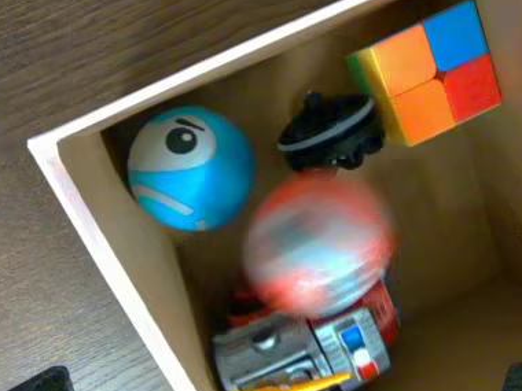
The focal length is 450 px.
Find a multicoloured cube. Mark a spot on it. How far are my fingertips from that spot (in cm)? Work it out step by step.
Where the fingertips would meet: at (289, 388), depth ≈ 9.5 cm
Multicoloured cube: at (425, 72), depth ≈ 20.3 cm
Forward = object depth - fingertip depth = 20.3 - 9.5 = 10.8 cm
Right of the fingertips ≈ 6.1 cm
Down from the fingertips ≈ -10.7 cm
Total distance = sqrt(forward^2 + right^2 + down^2) = sqrt(10.8^2 + 6.1^2 + (-10.7)^2) = 16.4 cm
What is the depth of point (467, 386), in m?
0.220
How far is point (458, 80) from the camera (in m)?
0.206
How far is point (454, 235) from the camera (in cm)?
28.1
